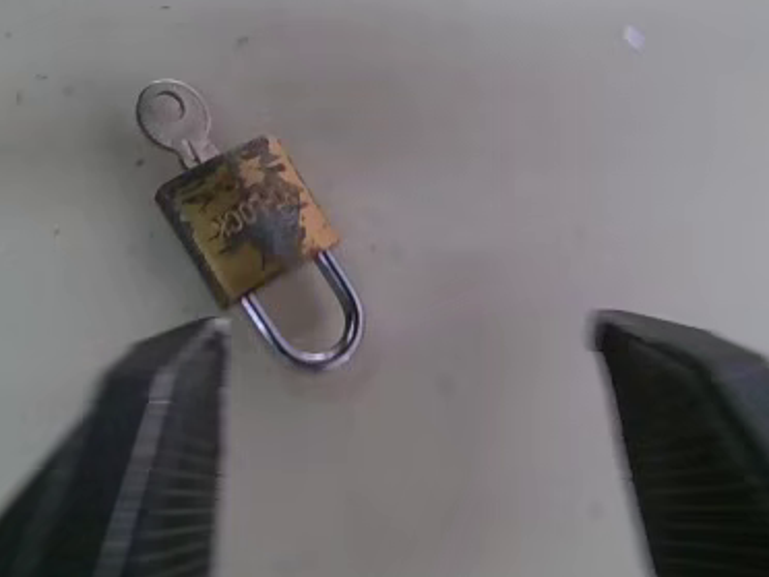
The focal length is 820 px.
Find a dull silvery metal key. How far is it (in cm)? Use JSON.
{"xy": [244, 211], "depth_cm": 13.1}
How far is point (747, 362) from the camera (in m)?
0.076
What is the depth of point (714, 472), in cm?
7.1
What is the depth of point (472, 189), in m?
0.155
